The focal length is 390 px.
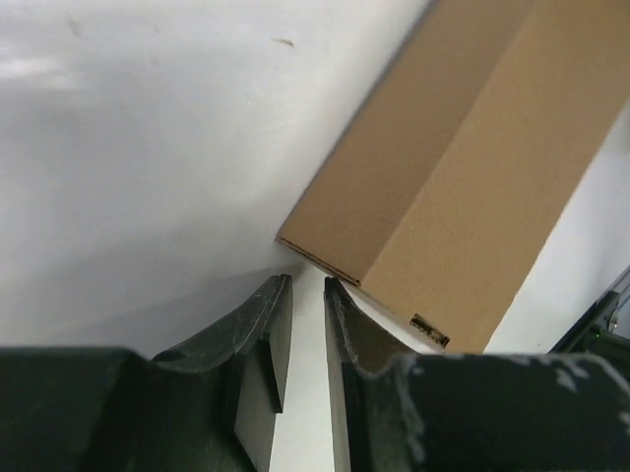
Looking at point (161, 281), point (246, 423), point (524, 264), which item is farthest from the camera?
point (524, 264)

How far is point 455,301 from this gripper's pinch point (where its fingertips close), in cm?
6.4

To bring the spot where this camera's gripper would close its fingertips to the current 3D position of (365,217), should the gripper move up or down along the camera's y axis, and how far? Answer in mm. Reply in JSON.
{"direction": "up", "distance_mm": 24}

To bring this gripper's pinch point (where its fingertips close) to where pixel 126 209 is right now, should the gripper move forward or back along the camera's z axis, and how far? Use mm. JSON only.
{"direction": "back", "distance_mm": 32}

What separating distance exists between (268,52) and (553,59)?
4.92 inches

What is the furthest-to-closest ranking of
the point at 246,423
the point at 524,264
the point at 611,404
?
the point at 524,264 → the point at 246,423 → the point at 611,404

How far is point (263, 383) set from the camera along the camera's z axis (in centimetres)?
9.2

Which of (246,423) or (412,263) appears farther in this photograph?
(412,263)

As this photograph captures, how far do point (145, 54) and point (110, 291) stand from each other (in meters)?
0.072

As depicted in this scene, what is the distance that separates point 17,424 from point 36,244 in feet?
0.306

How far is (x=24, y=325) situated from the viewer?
4.26 inches

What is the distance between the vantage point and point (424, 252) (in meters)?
0.149

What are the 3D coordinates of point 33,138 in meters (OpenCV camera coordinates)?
(-0.075, -0.027, 0.100)

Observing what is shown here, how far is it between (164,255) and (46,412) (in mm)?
102

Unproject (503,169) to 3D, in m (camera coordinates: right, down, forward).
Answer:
(0.079, -0.030, 0.163)

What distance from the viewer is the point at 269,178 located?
14.5 centimetres

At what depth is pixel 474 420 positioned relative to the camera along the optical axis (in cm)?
3.1

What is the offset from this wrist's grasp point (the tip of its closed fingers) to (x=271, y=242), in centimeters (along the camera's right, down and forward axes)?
(-1.4, -1.5, 0.3)

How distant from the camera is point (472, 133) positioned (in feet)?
0.494

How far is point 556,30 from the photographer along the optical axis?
16.4cm

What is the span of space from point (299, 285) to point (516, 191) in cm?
10.5

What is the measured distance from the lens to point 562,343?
0.415 metres

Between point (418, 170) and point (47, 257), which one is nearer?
point (47, 257)

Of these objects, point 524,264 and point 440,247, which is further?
point 524,264

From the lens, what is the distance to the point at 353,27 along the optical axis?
153 mm

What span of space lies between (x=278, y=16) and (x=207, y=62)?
0.032m

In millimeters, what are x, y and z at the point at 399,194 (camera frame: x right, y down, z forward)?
(30, -17, 146)
